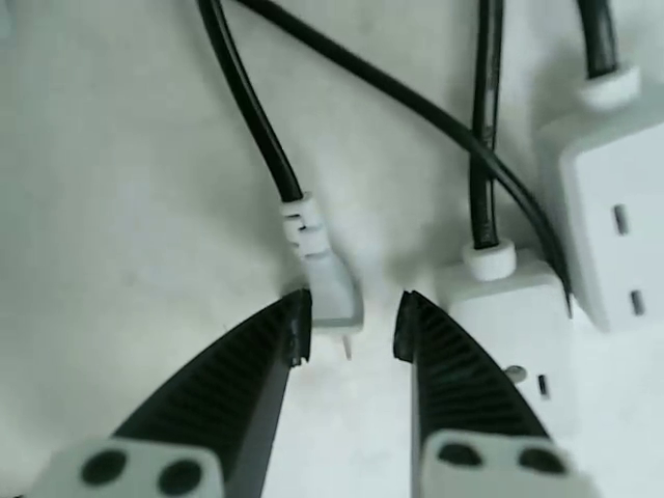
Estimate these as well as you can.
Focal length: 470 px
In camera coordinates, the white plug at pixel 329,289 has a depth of 0.13 metres.
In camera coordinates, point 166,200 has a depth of 0.12 metres.
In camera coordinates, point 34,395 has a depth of 0.16 metres.
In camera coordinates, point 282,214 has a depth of 0.12 metres.
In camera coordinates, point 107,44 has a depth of 0.10 metres.
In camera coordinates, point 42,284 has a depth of 0.14 metres.
